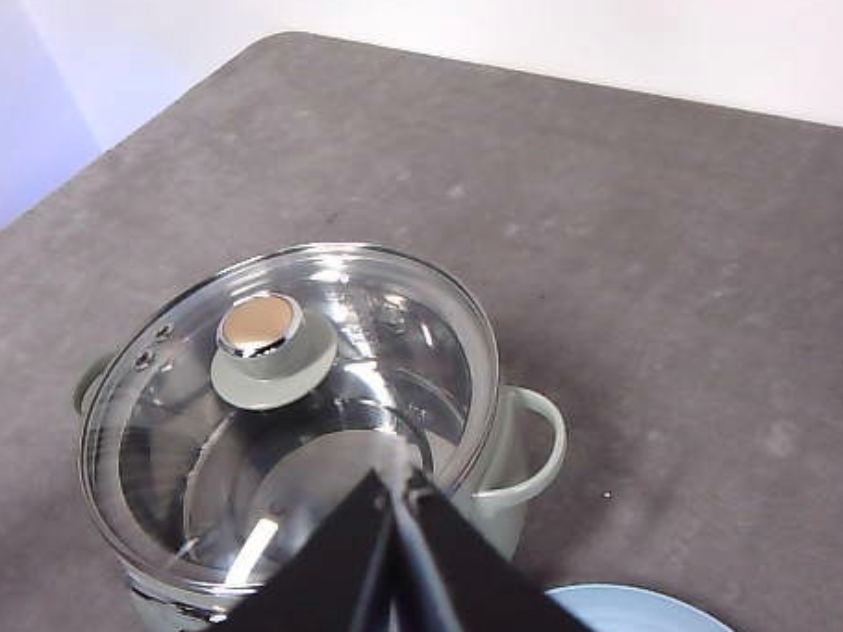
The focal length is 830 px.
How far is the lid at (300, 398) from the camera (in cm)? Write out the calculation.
Real span ≈ 23.9 cm
Edge pixels: (89, 500), (483, 311)
Span in pixels = √((483 − 89)² + (500 − 311)²) = 437 px
Depth = focal length × real span ÷ span in pixels = 830 × 23.9 ÷ 437 = 45.4 cm
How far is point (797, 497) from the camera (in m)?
0.505
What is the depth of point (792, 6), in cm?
69.6
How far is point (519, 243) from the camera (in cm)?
71.3
